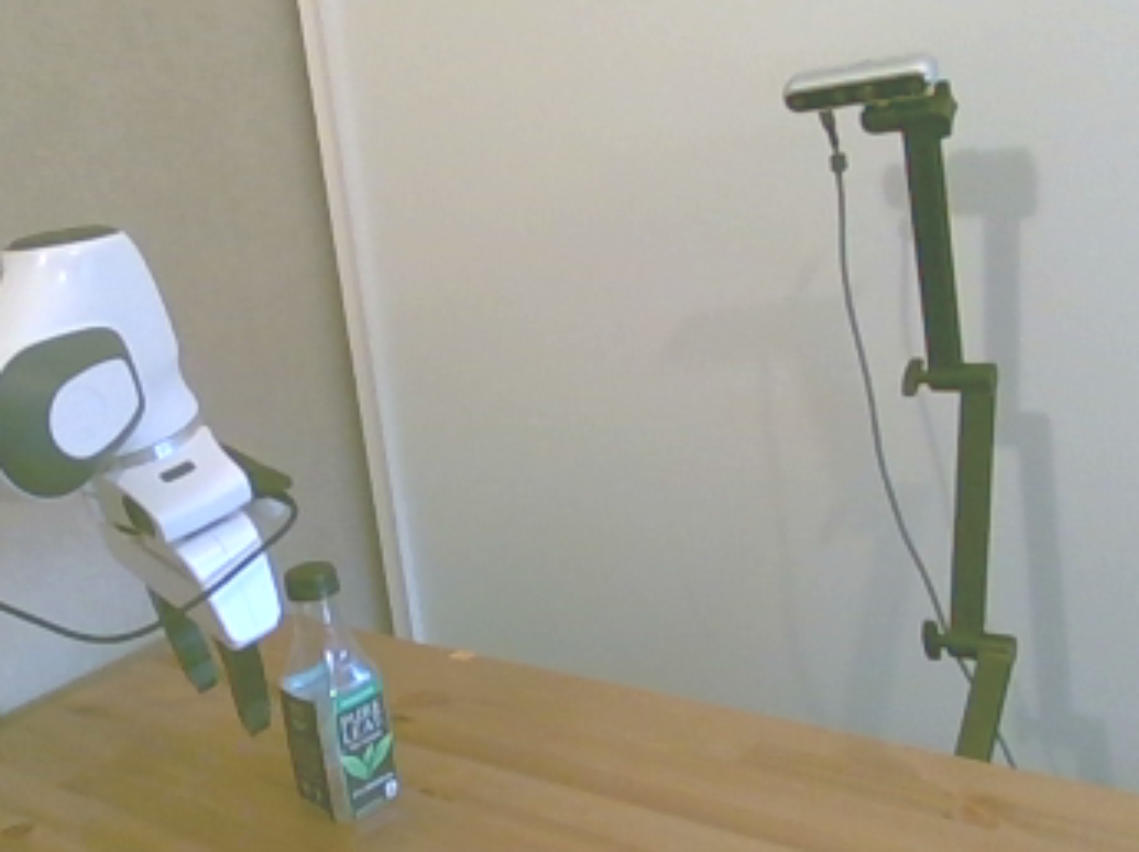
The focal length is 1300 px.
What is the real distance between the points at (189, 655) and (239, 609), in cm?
16.6
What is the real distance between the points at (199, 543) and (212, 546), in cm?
0.8
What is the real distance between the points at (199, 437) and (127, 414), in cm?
8.0
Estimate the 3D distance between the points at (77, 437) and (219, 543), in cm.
11.3
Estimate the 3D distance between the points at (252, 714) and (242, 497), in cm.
16.8
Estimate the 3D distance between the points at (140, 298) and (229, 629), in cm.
20.4
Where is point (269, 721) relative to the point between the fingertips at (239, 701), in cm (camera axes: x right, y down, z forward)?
2.6, 0.6, -4.0
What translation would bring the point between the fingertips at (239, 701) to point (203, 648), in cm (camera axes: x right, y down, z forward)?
-2.9, -3.4, 2.0
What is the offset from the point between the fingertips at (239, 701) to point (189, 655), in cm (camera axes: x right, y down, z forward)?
-3.8, -3.0, 1.5
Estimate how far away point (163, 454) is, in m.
0.791
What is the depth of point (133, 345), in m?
0.763
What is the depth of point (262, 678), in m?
0.855
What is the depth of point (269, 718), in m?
0.873
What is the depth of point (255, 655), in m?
0.844
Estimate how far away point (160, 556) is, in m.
0.842
